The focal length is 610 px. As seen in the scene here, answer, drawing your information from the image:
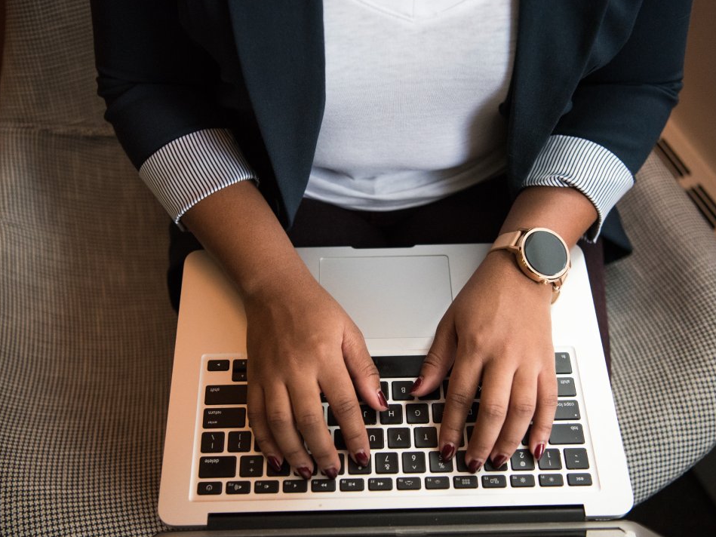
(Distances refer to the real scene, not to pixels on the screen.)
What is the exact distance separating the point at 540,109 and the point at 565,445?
1.11ft

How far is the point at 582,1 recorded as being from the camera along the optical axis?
574mm

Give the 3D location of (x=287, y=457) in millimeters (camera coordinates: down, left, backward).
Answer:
(178, 66, -569)

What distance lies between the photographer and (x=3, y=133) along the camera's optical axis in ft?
3.09

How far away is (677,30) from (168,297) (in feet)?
2.40

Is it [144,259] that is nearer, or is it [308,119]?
[308,119]

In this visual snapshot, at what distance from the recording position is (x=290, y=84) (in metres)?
0.59

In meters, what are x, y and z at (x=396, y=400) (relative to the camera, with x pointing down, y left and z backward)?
(0.13, -0.04, -0.61)

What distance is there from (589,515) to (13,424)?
2.13 ft

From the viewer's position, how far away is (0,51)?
1.35 metres

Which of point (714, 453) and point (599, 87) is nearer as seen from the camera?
point (599, 87)

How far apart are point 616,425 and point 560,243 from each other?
0.63 feet

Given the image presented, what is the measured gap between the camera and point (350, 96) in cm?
63

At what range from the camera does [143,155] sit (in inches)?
26.3

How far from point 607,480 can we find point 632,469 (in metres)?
0.18

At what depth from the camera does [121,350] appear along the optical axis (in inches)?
33.0

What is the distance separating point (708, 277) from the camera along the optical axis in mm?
808

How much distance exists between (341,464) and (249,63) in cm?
39

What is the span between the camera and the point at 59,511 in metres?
0.66

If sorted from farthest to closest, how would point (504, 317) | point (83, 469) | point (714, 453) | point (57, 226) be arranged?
point (714, 453)
point (57, 226)
point (83, 469)
point (504, 317)

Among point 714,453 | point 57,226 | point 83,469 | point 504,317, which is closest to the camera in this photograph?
point 504,317

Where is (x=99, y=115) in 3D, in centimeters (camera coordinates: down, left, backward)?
(-25, 43, -100)
